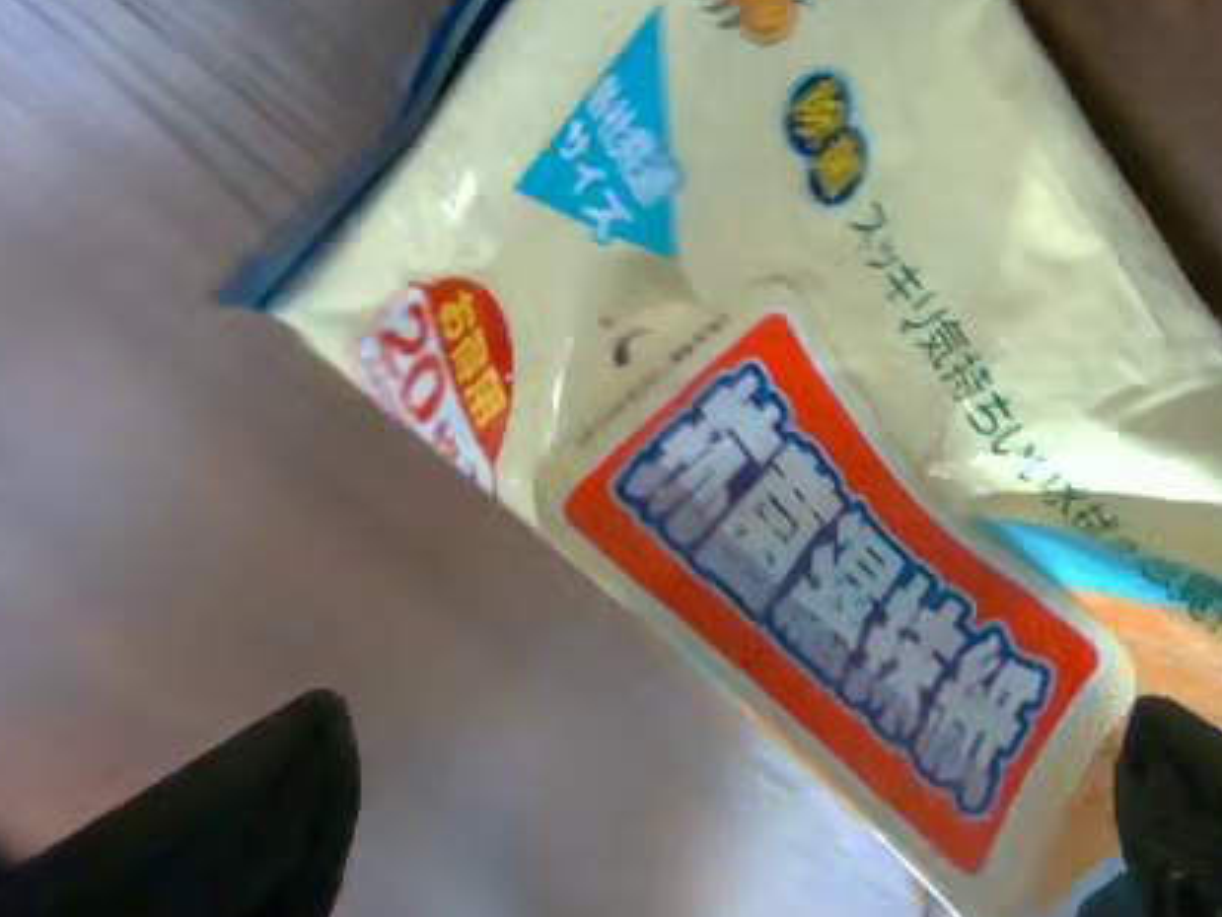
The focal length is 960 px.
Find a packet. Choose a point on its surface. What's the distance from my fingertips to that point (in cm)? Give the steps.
Where the fingertips would meet: at (729, 745), depth ≈ 9.5 cm
Packet: at (750, 288), depth ≈ 14.2 cm
Forward = object depth - fingertip depth = 14.2 - 9.5 = 4.7 cm
Right of the fingertips ≈ 0.3 cm
Down from the fingertips ≈ -5.0 cm
Straight-line distance = √(forward² + right² + down²) = √(4.7² + 0.3² + (-5.0)²) = 6.9 cm
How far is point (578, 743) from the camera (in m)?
0.247
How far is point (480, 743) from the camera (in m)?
0.257
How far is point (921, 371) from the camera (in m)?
0.148
